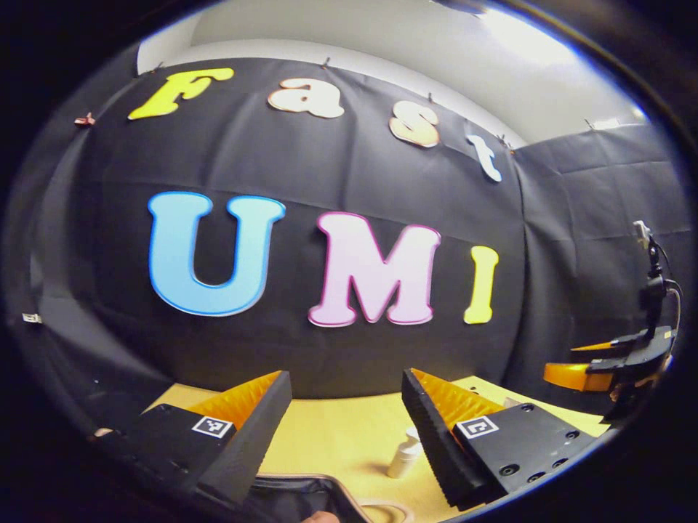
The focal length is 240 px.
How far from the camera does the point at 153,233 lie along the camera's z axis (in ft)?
1.261

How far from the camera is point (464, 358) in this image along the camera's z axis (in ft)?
2.184

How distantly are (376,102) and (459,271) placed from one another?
679 mm

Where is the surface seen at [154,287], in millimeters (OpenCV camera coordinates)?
(-442, 63, 389)

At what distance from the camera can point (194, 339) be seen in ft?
1.416

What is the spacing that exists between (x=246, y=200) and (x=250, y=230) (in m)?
0.081

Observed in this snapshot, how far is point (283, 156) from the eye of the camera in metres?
0.500

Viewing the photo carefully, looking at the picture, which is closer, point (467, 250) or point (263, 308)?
point (263, 308)

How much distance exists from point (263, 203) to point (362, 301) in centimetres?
33.9

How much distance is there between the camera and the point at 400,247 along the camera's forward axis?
0.571 m

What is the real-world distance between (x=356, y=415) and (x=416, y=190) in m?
0.722

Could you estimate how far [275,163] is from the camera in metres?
0.494

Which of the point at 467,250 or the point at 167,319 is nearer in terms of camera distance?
the point at 167,319

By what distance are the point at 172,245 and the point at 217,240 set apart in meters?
0.110

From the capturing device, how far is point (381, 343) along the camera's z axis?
55.5 cm

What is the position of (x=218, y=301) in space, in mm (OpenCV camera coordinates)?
(-279, 95, 435)

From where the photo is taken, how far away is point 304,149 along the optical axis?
0.514m

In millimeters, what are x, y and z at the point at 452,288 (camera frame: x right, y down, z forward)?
(307, 88, 637)

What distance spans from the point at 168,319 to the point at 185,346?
84mm

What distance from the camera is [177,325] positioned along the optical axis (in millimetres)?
417
